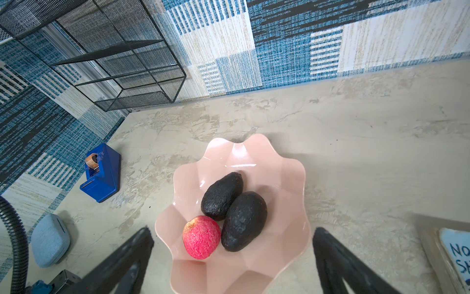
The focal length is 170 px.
what in-plane offset gets the end effector aligned with the fruit bowl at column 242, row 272 in the wrist cam view
a. 1.6cm right and 16.9cm up
b. 1.6cm right and 16.9cm down
=> b
Robot self-check: advance 3.7cm in gripper direction; still short of the fruit bowl?
a. Yes
b. No
=> a
How far into the scene is the red apple, counting from the camera?
a. 37.9cm
b. 57.4cm
c. 87.0cm
d. 25.0cm
=> d
